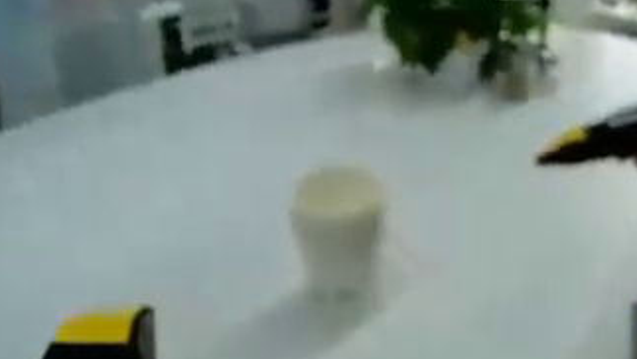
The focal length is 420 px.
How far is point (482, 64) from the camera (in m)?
0.880
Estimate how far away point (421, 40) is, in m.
0.809
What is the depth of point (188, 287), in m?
0.349
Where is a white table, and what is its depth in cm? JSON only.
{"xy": [103, 217], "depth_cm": 43.6}
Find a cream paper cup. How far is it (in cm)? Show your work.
Location: (340, 229)
Endpoints: (294, 231), (381, 231)
Size in the image = 381 - 294 = 87 px
Actual size: about 6.5 cm
Distance from the camera = focal length * actual size / size in the image = 420 * 6.5 / 87 = 31.4 cm
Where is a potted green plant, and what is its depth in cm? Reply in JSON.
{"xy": [460, 10], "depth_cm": 76.1}
